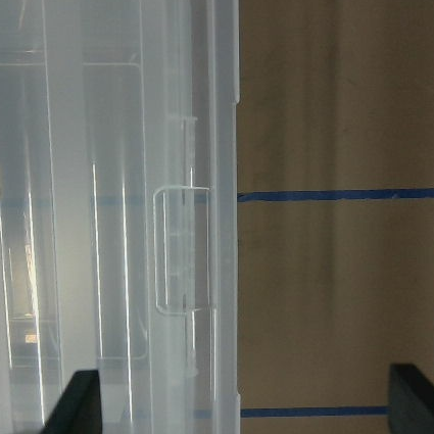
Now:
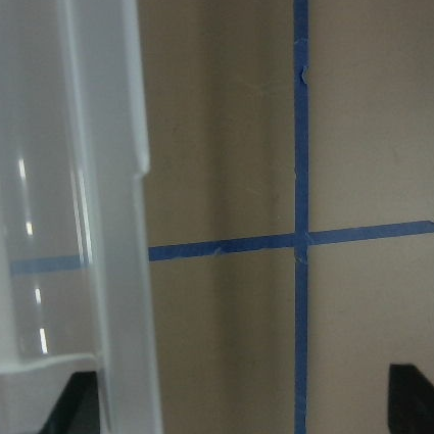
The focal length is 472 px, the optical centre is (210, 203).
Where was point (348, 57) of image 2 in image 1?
out of view
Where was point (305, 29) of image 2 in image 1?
out of view
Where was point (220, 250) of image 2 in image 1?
[395, 196]
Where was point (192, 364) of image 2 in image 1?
[371, 275]
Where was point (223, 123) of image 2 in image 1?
[403, 110]
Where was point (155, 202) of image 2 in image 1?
[355, 160]
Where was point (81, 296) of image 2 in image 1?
[302, 219]
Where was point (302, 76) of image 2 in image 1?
out of view
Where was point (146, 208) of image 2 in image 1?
[349, 164]
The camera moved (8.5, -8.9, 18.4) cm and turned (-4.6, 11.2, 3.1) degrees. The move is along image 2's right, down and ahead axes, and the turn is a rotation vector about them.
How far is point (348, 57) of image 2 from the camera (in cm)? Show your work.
In image 1: out of view, so can't triangulate
Depth ≈ 32.2 cm
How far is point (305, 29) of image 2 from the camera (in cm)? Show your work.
In image 1: out of view, so can't triangulate
Depth ≈ 31.2 cm
